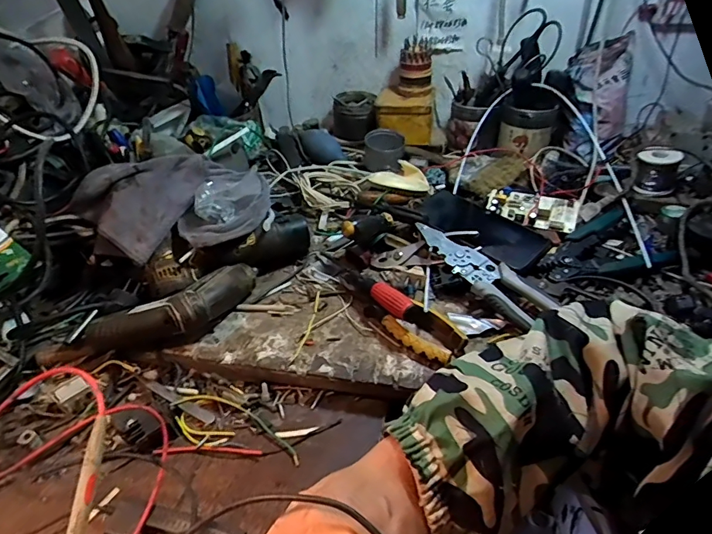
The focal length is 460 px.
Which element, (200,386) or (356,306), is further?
(356,306)

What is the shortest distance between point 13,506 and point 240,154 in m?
0.552

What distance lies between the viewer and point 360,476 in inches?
10.78

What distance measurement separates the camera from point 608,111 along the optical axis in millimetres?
730

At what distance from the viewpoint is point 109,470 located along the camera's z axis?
0.403m

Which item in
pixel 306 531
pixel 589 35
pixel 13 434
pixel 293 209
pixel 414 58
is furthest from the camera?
pixel 589 35

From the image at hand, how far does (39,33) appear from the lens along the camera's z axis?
74.3cm

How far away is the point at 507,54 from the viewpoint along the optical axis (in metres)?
0.798

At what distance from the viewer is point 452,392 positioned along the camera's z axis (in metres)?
0.299

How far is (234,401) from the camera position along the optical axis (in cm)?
44.7

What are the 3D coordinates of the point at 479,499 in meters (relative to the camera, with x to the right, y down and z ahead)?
(0.073, 0.137, 0.269)

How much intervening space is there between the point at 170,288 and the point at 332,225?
0.819 ft

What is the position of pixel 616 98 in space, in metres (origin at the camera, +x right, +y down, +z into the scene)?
(0.439, -0.284, 0.767)

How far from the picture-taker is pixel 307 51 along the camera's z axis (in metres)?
0.851

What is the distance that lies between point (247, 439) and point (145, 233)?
0.260 meters

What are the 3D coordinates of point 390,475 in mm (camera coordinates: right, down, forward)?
(21, 126, 277)

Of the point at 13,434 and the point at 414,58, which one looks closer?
the point at 13,434

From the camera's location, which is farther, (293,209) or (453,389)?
(293,209)

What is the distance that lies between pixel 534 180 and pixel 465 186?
0.333 ft

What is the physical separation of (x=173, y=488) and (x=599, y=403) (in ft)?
1.143

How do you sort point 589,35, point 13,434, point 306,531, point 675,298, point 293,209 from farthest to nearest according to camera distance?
point 589,35, point 293,209, point 675,298, point 13,434, point 306,531

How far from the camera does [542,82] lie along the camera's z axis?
2.350 feet

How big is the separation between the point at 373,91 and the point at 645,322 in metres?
0.682
